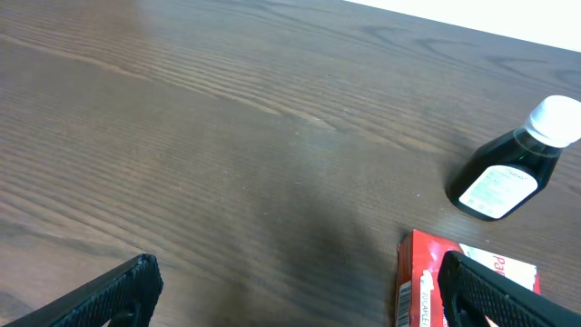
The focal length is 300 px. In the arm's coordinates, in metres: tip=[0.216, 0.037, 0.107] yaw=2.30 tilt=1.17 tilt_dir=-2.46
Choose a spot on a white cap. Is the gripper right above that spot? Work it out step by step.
White cap: at (554, 122)
Where the gripper would land: below the image
Error right in the image ≈ 0.171 m
Error up in the image ≈ 0.107 m
Image right, in the arm's axes = (cos(yaw), sin(yaw)) = (cos(2.30), sin(2.30)) = (-0.666, 0.746)
Image up, in the arm's axes = (-sin(yaw), cos(yaw)) = (-0.746, -0.666)
Move = error right · image right + error up · image up = 0.171 · (-0.666, 0.746) + 0.107 · (-0.746, -0.666) = (-0.194, 0.056) m
Target = tip + move = (0.216, 0.037) + (-0.194, 0.056) = (0.022, 0.093) m
Distance to move = √((-0.194)² + 0.056²) = 0.202 m
Lined up (within 0.02 m)? 0.202 ≥ 0.02, so no
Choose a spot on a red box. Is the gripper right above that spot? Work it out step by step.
Red box: at (422, 249)
Where the gripper would land: below the image
Error right in the image ≈ 0.103 m
Error up in the image ≈ 0.052 m
Image right, in the arm's axes = (cos(yaw), sin(yaw)) = (cos(2.30), sin(2.30)) = (-0.666, 0.746)
Image up, in the arm's axes = (-sin(yaw), cos(yaw)) = (-0.746, -0.666)
Move = error right · image right + error up · image up = 0.103 · (-0.666, 0.746) + 0.052 · (-0.746, -0.666) = (-0.107, 0.042) m
Target = tip + move = (0.216, 0.037) + (-0.107, 0.042) = (0.109, 0.079) m
Distance to move = √((-0.107)² + 0.042²) = 0.115 m
Lined up (within 0.02 m)? 0.115 ≥ 0.02, so no
